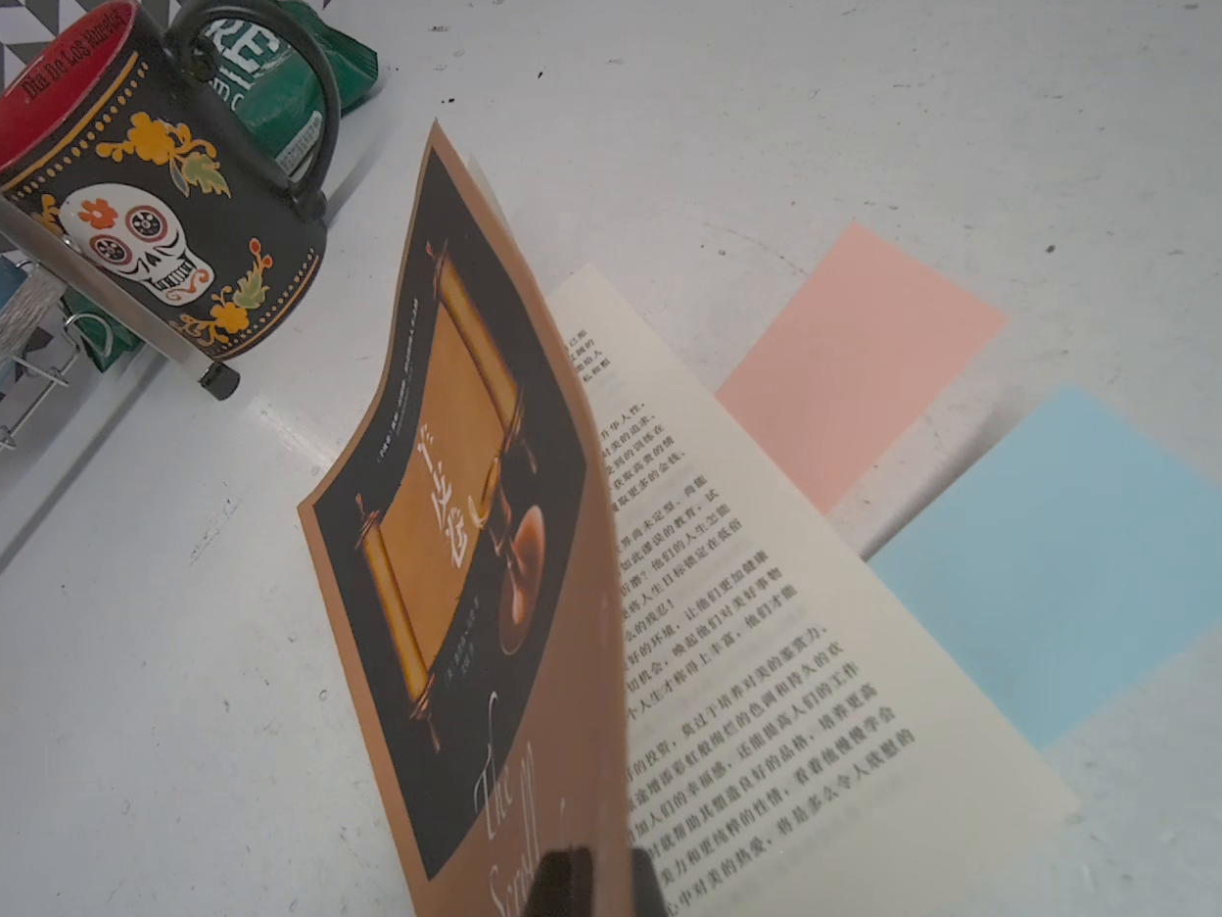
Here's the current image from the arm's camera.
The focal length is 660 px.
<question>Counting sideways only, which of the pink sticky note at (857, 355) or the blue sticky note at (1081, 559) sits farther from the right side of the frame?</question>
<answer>the pink sticky note</answer>
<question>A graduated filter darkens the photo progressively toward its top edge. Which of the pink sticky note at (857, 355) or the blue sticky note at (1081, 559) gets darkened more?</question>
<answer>the pink sticky note</answer>
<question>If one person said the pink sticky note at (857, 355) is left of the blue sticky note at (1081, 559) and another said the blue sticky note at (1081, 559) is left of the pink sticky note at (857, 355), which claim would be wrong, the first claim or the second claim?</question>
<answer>the second claim</answer>
